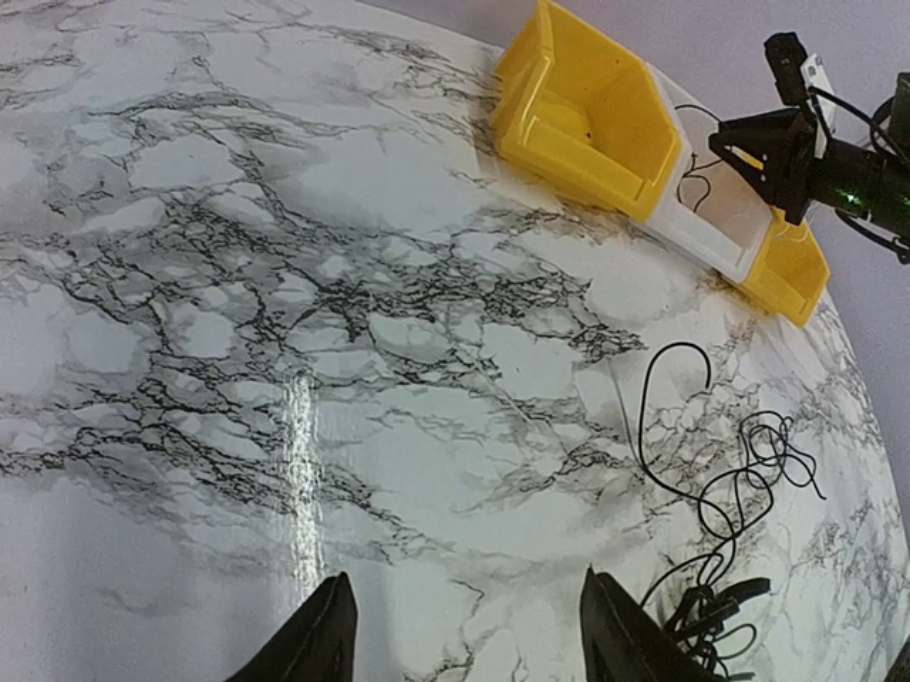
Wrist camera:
the yellow bin at (579, 117) lateral side: Right.
the yellow bin at (579, 117) camera depth: 0.402 m.
